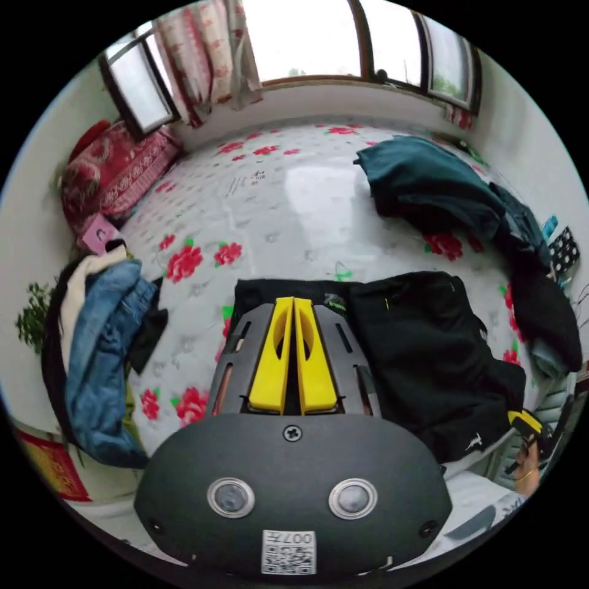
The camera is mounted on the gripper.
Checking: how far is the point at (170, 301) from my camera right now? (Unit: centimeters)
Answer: 38.3
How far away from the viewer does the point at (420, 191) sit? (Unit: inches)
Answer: 11.5
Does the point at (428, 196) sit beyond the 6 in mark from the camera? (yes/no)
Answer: yes
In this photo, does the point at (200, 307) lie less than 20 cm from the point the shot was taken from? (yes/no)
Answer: no
